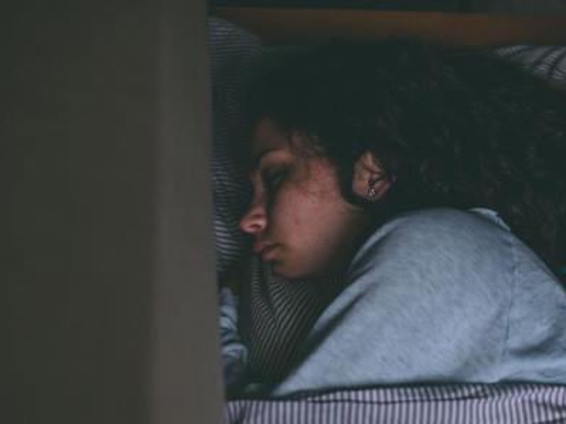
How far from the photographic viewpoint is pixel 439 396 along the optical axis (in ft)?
2.00

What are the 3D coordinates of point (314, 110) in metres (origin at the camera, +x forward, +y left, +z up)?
(0.98, -0.05, 0.15)

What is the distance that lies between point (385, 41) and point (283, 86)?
0.22 metres

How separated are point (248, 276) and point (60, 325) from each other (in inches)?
29.6

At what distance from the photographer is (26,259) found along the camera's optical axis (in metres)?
0.29

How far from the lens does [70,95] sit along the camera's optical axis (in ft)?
1.12

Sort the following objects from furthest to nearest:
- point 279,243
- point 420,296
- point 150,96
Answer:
point 279,243, point 420,296, point 150,96

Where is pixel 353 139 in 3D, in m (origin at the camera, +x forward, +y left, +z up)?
(0.95, -0.10, 0.11)

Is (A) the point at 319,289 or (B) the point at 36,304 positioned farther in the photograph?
(A) the point at 319,289

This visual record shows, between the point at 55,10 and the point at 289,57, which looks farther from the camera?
the point at 289,57

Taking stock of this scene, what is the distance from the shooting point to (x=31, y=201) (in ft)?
0.99

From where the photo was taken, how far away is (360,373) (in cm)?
63

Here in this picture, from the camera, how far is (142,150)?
0.32 metres

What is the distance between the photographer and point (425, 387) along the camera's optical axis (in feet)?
2.02

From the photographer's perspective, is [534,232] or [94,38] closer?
[94,38]

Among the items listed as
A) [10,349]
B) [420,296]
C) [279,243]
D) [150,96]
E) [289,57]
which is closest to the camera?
[10,349]

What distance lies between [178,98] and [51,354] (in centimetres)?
16

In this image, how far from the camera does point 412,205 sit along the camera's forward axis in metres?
0.94

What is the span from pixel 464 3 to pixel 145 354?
6.99ft

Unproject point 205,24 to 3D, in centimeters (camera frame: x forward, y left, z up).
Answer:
(44, 5, 13)

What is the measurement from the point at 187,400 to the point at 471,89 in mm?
907

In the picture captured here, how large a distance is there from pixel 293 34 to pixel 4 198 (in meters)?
1.24

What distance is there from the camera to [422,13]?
1478 millimetres
